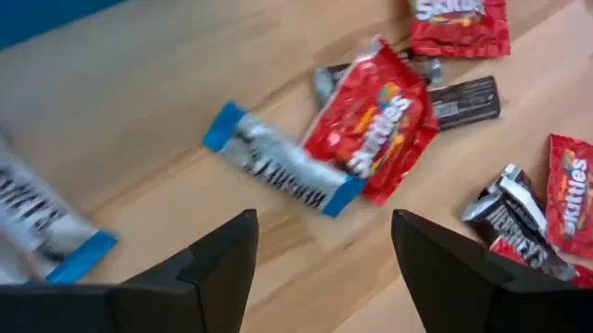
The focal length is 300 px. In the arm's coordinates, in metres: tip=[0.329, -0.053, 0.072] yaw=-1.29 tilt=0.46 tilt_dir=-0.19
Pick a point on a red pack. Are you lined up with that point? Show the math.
Red pack: at (380, 120)
Spot straight below the gripper: (288, 207)
Offset right in the picture ≈ 0.052 m
Offset up in the picture ≈ 0.053 m
Picture right, in the arm's axes = (cos(yaw), sin(yaw)) = (cos(-1.29), sin(-1.29)) = (0.277, -0.961)
Picture up, in the arm's axes = (-sin(yaw), cos(yaw)) = (0.961, 0.277)
Move = offset right · picture right + offset up · picture up = 0.052 · (0.277, -0.961) + 0.053 · (0.961, 0.277) = (0.065, -0.035) m
New position = tip + move = (0.329, -0.053) + (0.065, -0.035) = (0.394, -0.088) m
Distance to move = √(0.065² + (-0.035)²) = 0.074 m
Lined up (within 0.02 m)? 0.074 ≥ 0.02, so no
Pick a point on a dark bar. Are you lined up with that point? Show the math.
Dark bar: at (463, 102)
Spot straight below the gripper: (288, 207)
Offset right in the picture ≈ 0.117 m
Offset up in the picture ≈ 0.069 m
Picture right, in the arm's axes = (cos(yaw), sin(yaw)) = (cos(-1.29), sin(-1.29)) = (0.277, -0.961)
Picture up, in the arm's axes = (-sin(yaw), cos(yaw)) = (0.961, 0.277)
Move = offset right · picture right + offset up · picture up = 0.117 · (0.277, -0.961) + 0.069 · (0.961, 0.277) = (0.099, -0.093) m
New position = tip + move = (0.329, -0.053) + (0.099, -0.093) = (0.428, -0.146) m
Distance to move = √(0.099² + (-0.093)²) = 0.136 m
Lined up (within 0.02 m)? 0.136 ≥ 0.02, so no
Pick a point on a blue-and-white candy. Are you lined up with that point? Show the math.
Blue-and-white candy: at (277, 166)
Spot straight below the gripper: (288, 207)
Offset right in the picture ≈ -0.009 m
Offset up in the picture ≈ 0.024 m
Picture right, in the arm's axes = (cos(yaw), sin(yaw)) = (cos(-1.29), sin(-1.29)) = (0.277, -0.961)
Picture up, in the arm's axes = (-sin(yaw), cos(yaw)) = (0.961, 0.277)
Move = offset right · picture right + offset up · picture up = -0.009 · (0.277, -0.961) + 0.024 · (0.961, 0.277) = (0.021, 0.015) m
New position = tip + move = (0.329, -0.053) + (0.021, 0.015) = (0.350, -0.038) m
Distance to move = √(0.021² + 0.015²) = 0.026 m
Lined up (within 0.02 m)? 0.026 ≥ 0.02, so no
